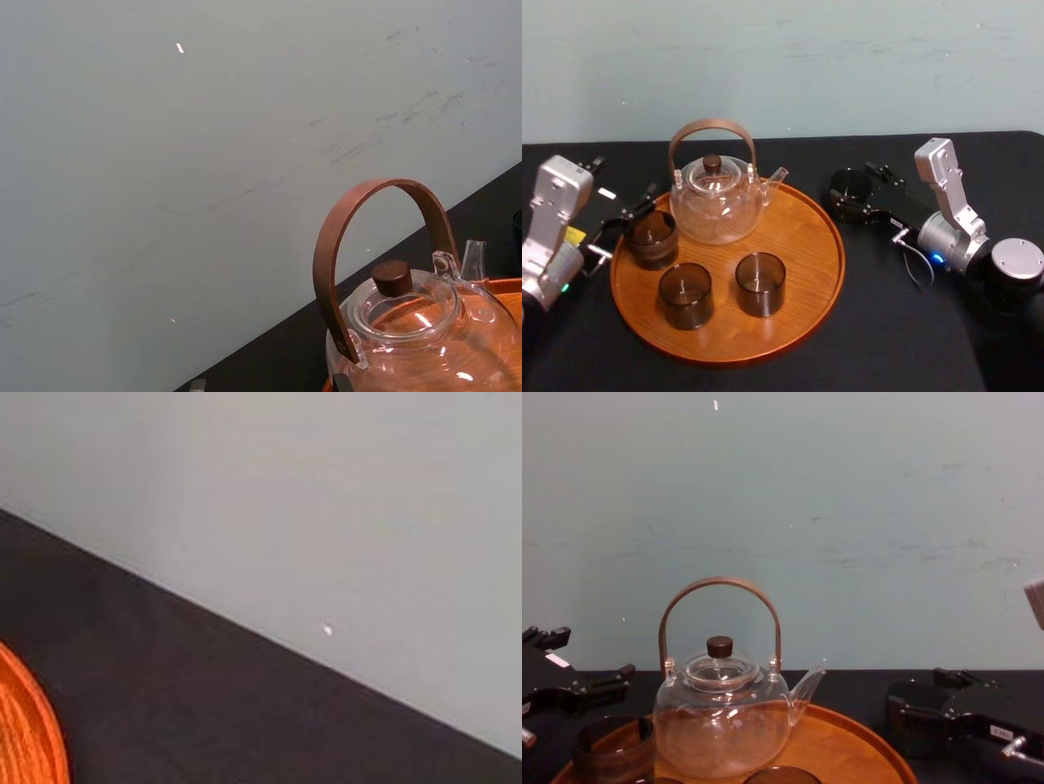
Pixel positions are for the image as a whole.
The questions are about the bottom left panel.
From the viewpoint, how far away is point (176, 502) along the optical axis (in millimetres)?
426

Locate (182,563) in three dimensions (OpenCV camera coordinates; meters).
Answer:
(-0.044, -0.014, 0.436)

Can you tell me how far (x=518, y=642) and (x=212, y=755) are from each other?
13.9 cm

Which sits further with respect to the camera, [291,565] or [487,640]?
[291,565]

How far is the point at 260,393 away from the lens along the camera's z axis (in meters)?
0.38

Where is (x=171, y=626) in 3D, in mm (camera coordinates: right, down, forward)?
(-48, 20, 408)

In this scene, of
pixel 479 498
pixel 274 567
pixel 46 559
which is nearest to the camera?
pixel 479 498

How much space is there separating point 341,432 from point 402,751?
14.4cm

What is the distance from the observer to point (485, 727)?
0.36 metres

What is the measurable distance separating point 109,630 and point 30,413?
16.6 centimetres

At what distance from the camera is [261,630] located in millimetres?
416

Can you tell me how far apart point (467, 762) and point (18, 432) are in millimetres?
332

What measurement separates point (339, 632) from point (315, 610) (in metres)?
0.02

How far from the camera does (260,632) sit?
0.42 meters

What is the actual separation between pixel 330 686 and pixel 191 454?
141 millimetres

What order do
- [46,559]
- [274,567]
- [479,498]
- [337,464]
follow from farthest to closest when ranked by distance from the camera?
[46,559] → [274,567] → [337,464] → [479,498]

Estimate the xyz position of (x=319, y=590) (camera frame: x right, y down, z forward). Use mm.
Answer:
(28, 2, 390)

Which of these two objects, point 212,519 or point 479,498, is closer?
point 479,498

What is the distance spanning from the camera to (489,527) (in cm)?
33.3

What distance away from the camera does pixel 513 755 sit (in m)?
0.35

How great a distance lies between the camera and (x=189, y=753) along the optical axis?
1.034 ft

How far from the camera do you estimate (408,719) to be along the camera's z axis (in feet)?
1.19

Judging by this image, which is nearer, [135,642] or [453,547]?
[453,547]
